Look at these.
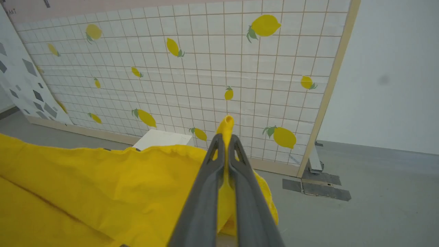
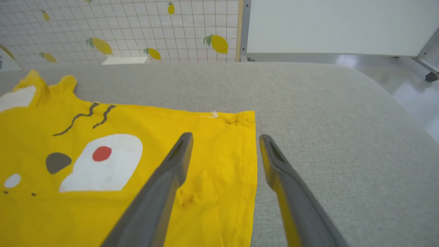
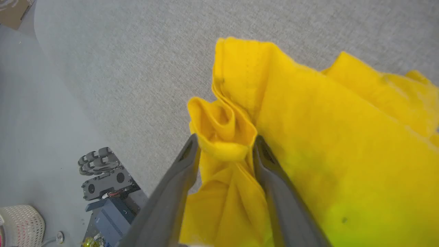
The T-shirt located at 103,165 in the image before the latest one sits 19.9 cm from the camera.
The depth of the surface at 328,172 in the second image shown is 19.8 cm.
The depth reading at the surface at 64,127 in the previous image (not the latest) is 23.6 cm.
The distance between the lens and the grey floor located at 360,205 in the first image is 58.5 cm.
